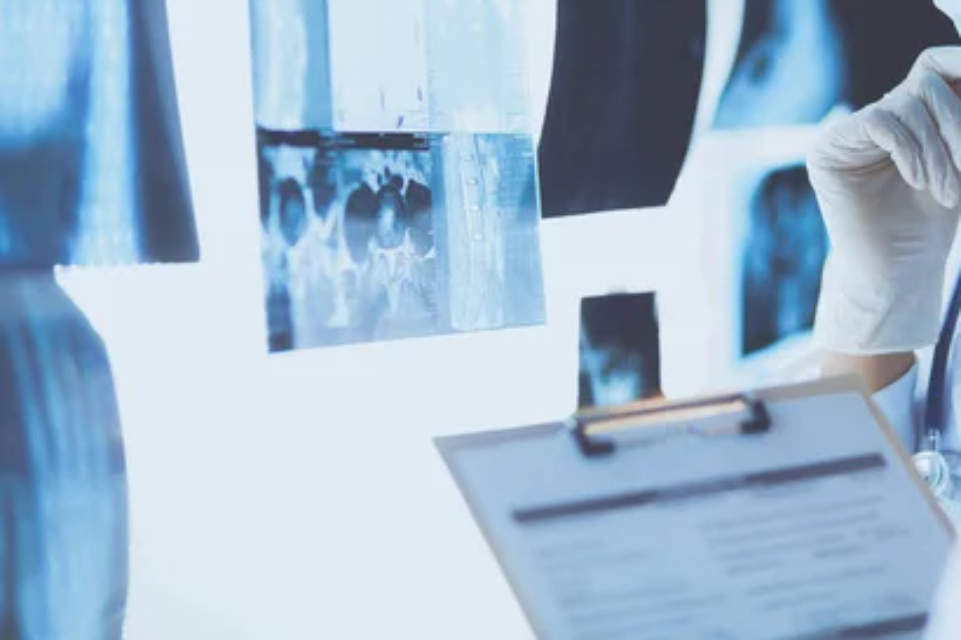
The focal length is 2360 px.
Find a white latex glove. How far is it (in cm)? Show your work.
Pixel: (896, 202)
Endpoints: (854, 352), (941, 48)
Apparent span = √((941 - 854)² + (352 - 48)²) = 316 px
Real span ≈ 22.9 cm
Depth = focal length × real span / apparent span = 2360 × 22.9 / 316 = 171.0 cm
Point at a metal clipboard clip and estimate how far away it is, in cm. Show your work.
Pixel: (671, 420)
Endpoints: (570, 432), (767, 411)
Apparent span = √((767 - 570)² + (432 - 411)²) = 198 px
Real span ≈ 10.5 cm
Depth = focal length × real span / apparent span = 2360 × 10.5 / 198 = 125.2 cm
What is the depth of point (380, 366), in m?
1.525
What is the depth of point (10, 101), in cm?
136.7
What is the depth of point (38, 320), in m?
1.368
